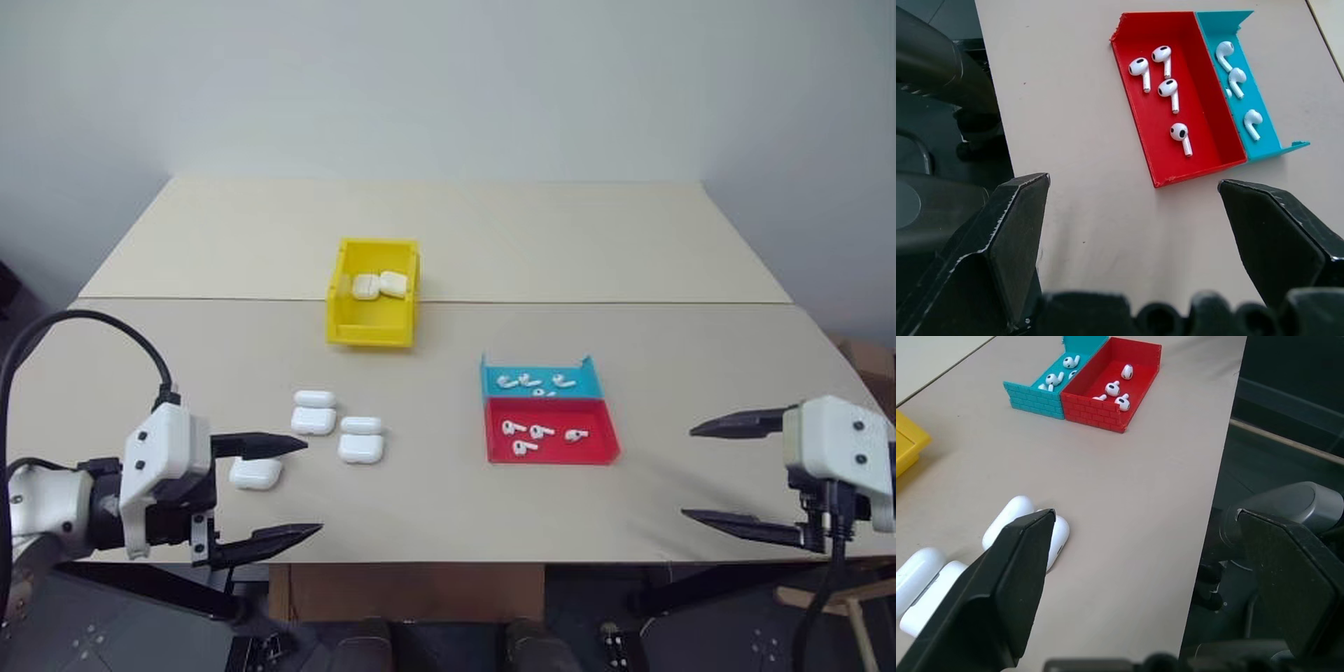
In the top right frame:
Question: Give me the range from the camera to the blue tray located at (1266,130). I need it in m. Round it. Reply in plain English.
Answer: The range from the camera to the blue tray located at (1266,130) is 0.27 m.

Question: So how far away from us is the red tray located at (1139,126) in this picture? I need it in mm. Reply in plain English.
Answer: The camera sees the red tray located at (1139,126) at a depth of 237 mm.

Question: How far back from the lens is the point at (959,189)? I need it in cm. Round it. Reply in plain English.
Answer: The camera is separated from the point at (959,189) by 36 cm.

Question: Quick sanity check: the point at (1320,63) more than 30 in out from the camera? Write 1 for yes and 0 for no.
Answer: 0

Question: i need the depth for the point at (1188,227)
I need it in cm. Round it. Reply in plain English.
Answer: The depth of the point at (1188,227) is 22 cm.

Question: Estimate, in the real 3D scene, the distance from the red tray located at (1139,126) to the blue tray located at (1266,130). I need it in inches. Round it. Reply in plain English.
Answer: The real-world distance between the red tray located at (1139,126) and the blue tray located at (1266,130) is approximately 5 in.

